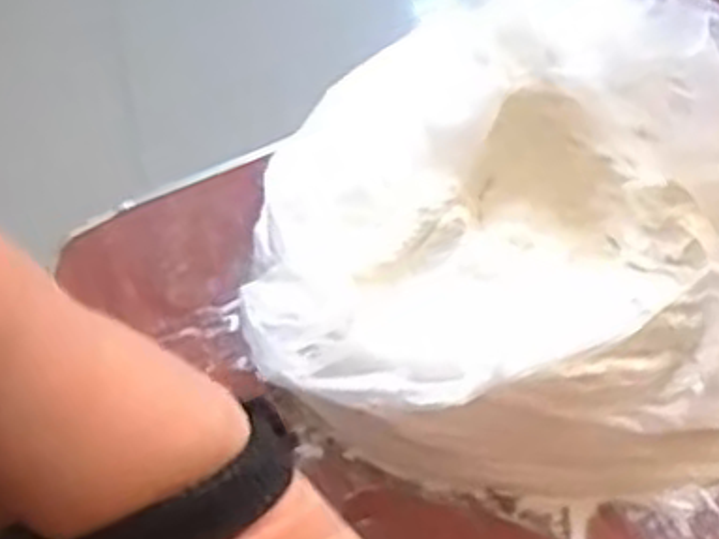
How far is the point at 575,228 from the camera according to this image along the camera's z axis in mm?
506

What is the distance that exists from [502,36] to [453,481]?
194mm

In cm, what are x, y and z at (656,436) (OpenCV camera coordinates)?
(12.3, 7.0, 46.8)

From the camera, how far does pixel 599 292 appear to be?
0.460 meters

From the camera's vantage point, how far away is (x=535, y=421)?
1.504ft

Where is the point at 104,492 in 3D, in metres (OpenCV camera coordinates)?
(-0.062, 0.055, 0.302)

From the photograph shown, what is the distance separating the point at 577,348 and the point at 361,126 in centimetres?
13.2

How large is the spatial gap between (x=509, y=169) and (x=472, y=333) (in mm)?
94

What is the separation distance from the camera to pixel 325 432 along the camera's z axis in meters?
0.524

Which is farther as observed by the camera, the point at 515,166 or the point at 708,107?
the point at 515,166

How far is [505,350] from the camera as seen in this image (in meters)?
0.439

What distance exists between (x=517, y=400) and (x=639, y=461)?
6.6 cm

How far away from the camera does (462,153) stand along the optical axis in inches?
18.73

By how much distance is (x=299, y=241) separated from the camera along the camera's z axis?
469mm

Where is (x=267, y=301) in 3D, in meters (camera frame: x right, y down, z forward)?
(-0.033, 0.012, 0.440)

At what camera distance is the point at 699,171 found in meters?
0.460

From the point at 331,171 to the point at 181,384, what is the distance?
0.586ft

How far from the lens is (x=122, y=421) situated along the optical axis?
0.991ft

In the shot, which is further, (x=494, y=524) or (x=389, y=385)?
(x=494, y=524)

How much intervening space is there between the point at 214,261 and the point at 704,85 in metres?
0.251
